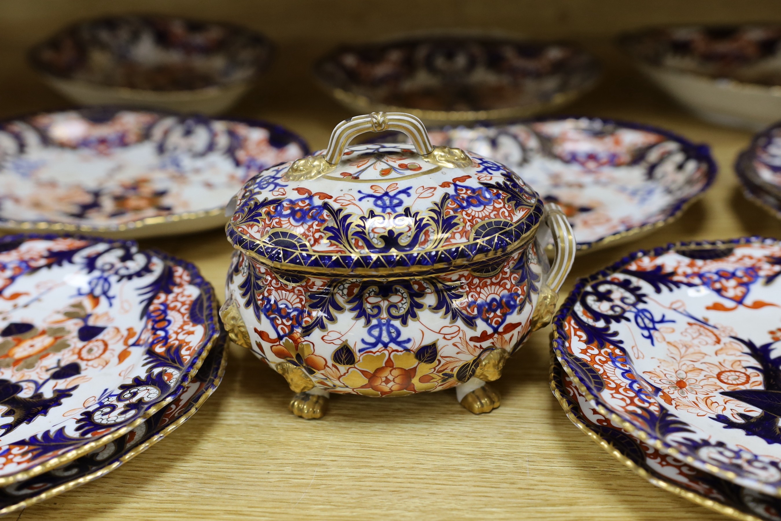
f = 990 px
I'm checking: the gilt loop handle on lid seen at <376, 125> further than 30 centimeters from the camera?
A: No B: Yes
B
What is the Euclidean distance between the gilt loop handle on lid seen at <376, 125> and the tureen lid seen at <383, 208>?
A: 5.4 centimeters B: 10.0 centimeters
A
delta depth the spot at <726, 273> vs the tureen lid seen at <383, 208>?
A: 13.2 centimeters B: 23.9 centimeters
A
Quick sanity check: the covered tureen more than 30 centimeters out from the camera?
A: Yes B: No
A
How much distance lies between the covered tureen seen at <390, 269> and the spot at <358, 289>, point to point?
2.6 centimeters
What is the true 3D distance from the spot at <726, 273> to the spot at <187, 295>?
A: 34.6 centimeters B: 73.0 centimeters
A
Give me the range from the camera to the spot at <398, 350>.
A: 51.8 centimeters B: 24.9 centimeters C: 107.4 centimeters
A
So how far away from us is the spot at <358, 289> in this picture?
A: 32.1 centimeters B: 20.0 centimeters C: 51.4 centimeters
C
